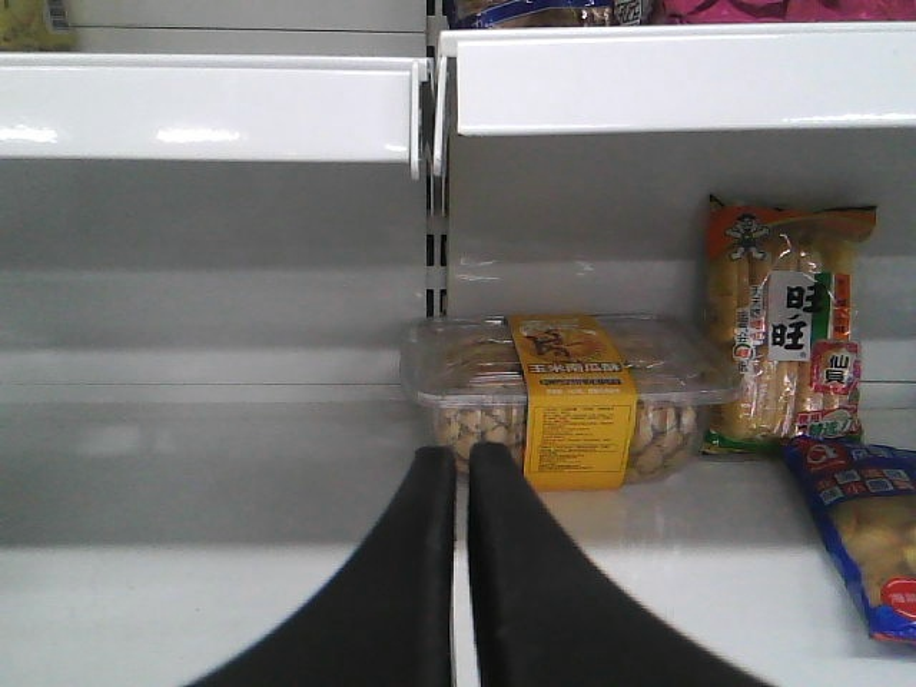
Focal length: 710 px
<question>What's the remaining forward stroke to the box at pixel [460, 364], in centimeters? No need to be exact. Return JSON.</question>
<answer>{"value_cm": 37}</answer>
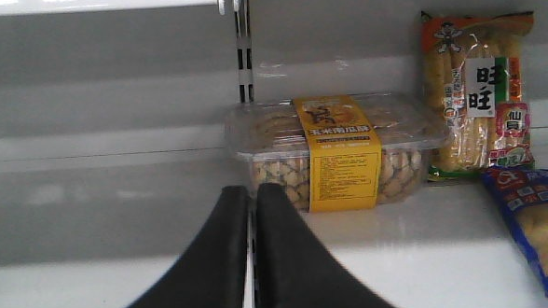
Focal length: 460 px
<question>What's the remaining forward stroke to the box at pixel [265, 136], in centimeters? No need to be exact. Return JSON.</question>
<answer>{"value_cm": 35}</answer>
